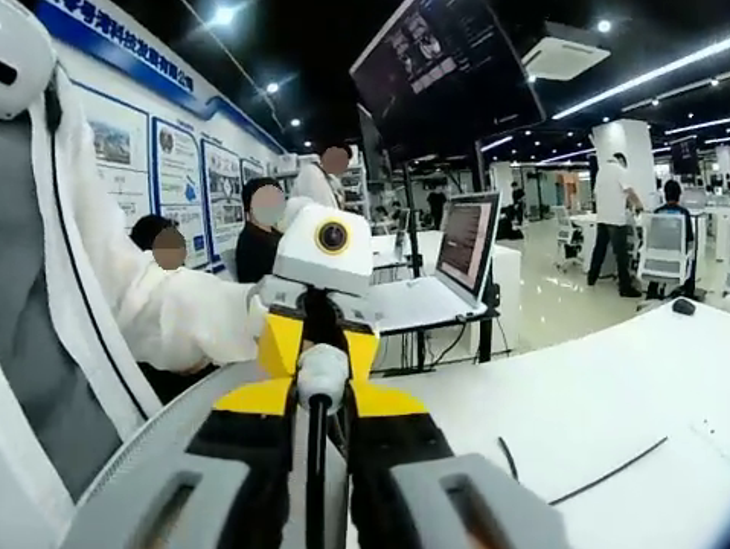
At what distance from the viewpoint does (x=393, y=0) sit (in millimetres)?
2057

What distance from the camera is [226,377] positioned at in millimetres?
317

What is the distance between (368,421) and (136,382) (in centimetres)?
26.9

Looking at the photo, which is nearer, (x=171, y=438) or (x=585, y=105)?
(x=171, y=438)

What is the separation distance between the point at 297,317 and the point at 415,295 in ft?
2.17

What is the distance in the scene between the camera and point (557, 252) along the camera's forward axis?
444.3cm

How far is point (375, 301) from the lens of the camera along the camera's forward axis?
32.02 inches

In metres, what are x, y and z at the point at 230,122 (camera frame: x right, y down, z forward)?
(-1.550, -1.768, 3.227)

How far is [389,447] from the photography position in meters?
0.07

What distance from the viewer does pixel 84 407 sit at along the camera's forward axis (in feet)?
0.52

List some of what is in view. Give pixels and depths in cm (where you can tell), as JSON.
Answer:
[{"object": "gland", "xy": [325, 372], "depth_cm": 12.3}, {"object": "black cable", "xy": [314, 484]}]

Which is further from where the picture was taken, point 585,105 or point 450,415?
point 585,105

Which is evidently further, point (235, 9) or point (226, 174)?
point (226, 174)

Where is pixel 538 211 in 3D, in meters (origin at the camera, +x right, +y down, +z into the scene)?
(3.346, -1.097, 5.415)

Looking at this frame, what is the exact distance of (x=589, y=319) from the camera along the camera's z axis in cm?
247.2

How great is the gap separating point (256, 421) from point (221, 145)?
3540 millimetres

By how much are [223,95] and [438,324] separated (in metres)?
3.63

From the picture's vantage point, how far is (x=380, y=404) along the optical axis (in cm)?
9.6
